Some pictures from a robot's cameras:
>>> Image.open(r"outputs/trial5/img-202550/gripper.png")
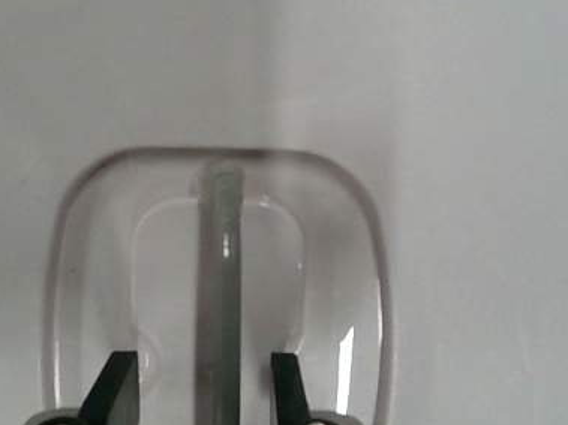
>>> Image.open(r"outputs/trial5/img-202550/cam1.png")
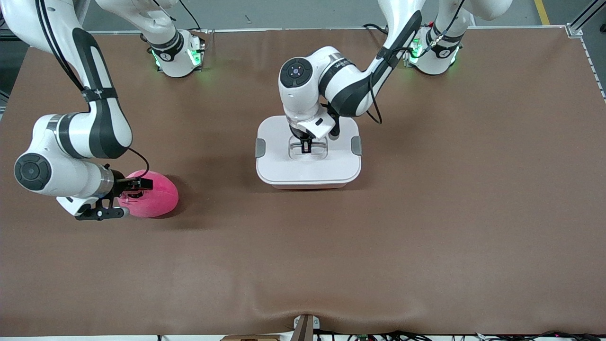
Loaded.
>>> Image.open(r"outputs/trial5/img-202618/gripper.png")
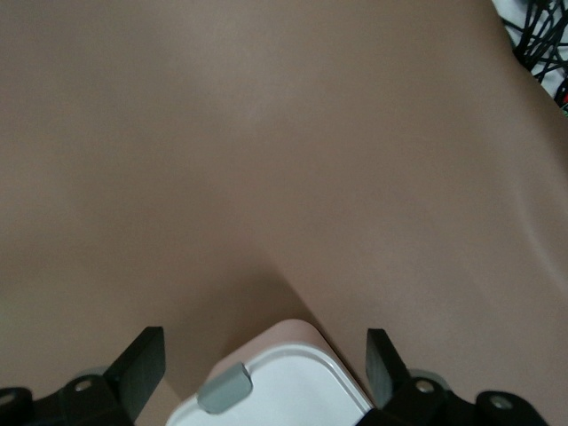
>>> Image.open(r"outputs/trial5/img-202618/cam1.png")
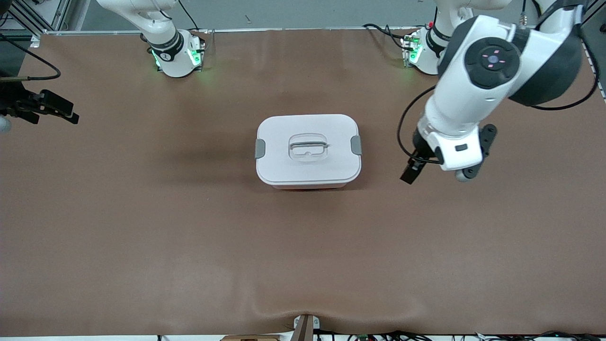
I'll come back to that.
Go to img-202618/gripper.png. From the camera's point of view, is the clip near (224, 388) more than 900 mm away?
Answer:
Nope.
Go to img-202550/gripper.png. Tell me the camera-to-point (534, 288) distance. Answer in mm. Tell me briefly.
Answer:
Looking through the camera, point (534, 288) is about 166 mm away.
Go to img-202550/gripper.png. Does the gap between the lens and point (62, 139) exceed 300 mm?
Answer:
Nope.
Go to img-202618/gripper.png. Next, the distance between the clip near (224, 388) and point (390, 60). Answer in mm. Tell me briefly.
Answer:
The clip near (224, 388) and point (390, 60) are 476 mm apart.
